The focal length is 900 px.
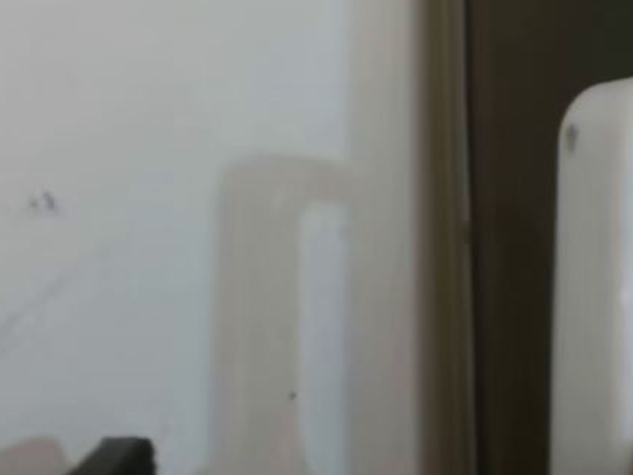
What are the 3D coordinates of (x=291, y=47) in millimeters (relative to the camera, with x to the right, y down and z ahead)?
(-5, -35, 168)

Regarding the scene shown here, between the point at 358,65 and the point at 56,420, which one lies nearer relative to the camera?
the point at 56,420

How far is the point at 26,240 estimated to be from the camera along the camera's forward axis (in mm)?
128

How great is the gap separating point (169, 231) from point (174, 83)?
0.03m

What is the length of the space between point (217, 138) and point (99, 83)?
22mm

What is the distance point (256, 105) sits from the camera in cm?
16.0

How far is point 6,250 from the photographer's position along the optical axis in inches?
4.96

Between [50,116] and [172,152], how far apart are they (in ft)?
0.07

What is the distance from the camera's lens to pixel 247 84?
6.26 inches

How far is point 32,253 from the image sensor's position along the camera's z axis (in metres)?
0.13

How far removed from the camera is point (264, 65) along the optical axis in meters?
0.16

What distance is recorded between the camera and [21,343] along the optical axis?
12.5cm

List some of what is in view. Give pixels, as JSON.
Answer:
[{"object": "handle", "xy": [606, 334]}]

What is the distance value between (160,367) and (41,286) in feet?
0.07

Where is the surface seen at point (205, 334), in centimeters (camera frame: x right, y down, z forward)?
(-1.8, 1.6, 14.6)

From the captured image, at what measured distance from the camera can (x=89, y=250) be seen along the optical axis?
13.4 centimetres

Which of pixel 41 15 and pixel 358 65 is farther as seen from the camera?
pixel 358 65

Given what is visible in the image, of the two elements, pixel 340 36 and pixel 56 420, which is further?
pixel 340 36
